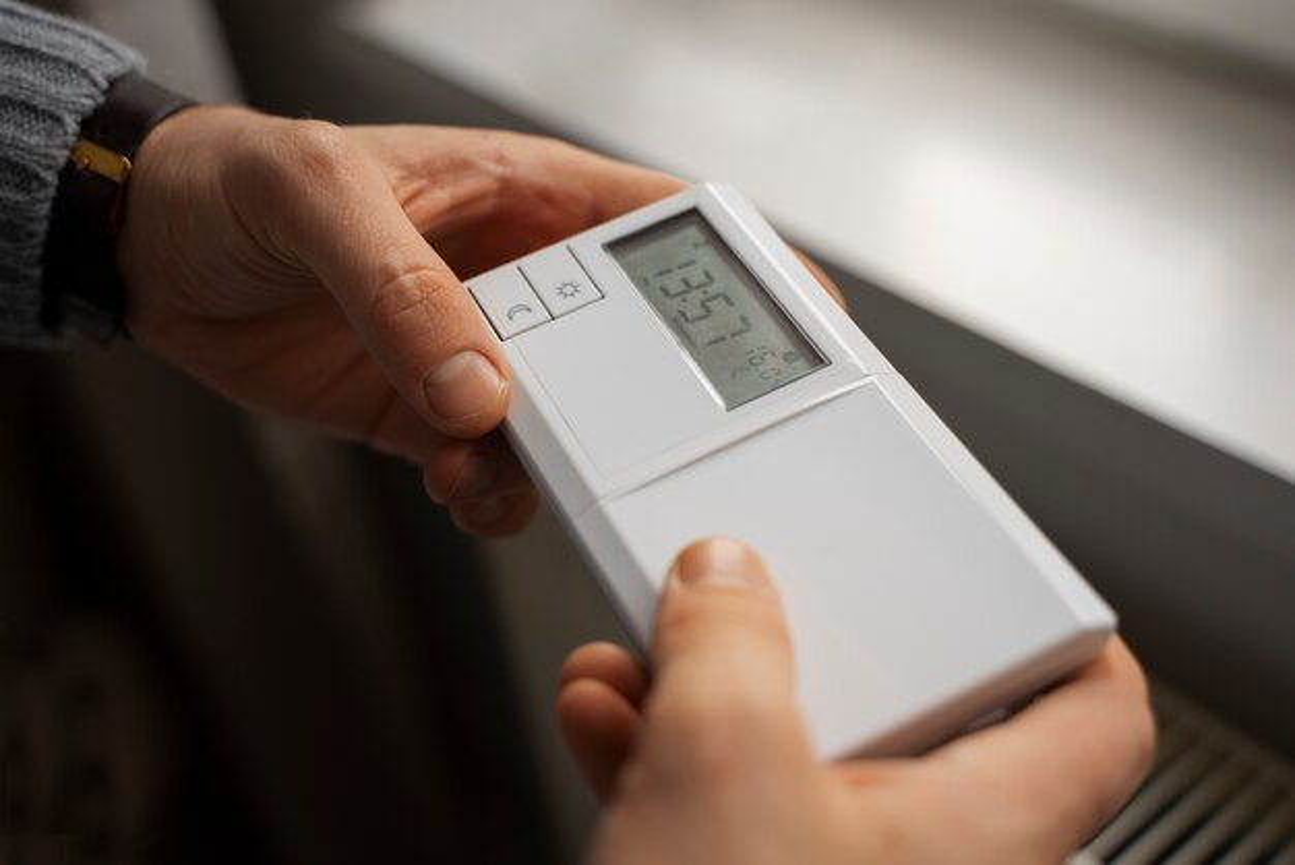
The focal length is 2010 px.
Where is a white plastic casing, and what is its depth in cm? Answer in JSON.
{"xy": [791, 489], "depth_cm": 34.1}
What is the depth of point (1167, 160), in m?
0.459
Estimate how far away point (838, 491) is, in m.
0.339
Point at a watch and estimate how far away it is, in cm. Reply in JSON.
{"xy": [98, 210], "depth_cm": 44.1}
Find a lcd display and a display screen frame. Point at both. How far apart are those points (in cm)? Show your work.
Lcd display: pixel (716, 309), depth ~ 37.9 cm
Display screen frame: pixel (735, 280), depth ~ 38.5 cm
Offset in the image plane ~ 0.7 cm
Depth offset = 38.5 - 37.9 = 0.6 cm
Straight-line distance = sqrt(offset in the image plane**2 + depth offset**2) = sqrt(0.7**2 + 0.6**2) = 0.9 cm
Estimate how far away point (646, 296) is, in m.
0.382
